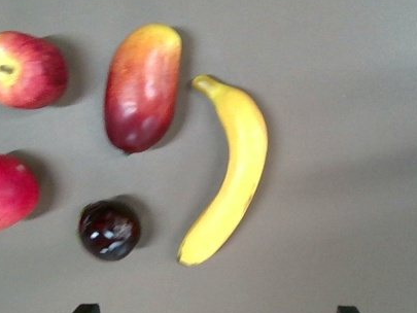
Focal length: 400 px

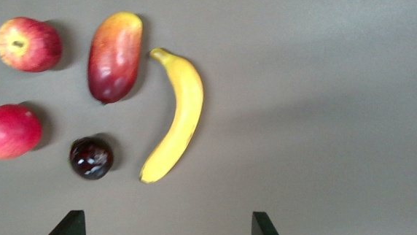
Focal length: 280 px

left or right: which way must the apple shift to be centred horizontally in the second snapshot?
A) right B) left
A
